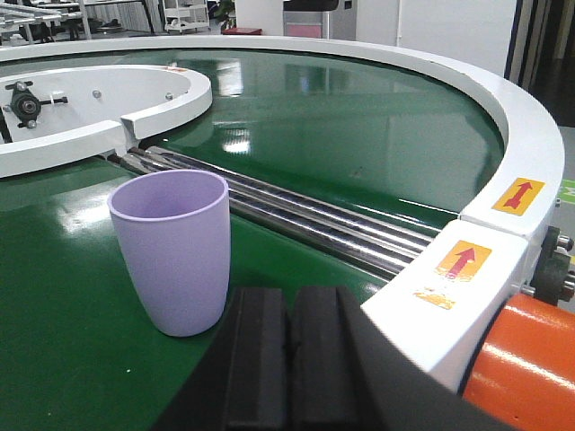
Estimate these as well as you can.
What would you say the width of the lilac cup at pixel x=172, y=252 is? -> About 6.7 centimetres, judging by the image.
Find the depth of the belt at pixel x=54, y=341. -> The depth is 31.6 centimetres.
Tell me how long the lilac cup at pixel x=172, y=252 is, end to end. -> Best guess, 11.9 centimetres.
